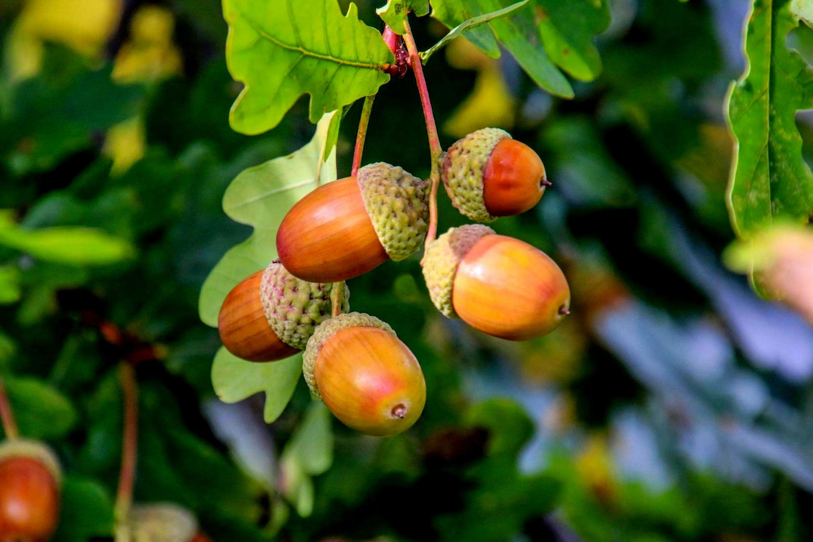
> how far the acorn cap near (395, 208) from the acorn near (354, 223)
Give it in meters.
0.008 m
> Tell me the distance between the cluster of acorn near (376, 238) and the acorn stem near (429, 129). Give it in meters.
0.022 m
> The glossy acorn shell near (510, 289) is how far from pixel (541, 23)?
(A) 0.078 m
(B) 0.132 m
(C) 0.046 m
(A) 0.078 m
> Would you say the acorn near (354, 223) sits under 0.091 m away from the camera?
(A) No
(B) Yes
(A) No
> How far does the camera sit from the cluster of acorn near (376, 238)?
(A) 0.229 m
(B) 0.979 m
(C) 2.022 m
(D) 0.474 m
(A) 0.229 m
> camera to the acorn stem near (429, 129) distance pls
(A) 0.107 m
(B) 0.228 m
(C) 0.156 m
(B) 0.228 m
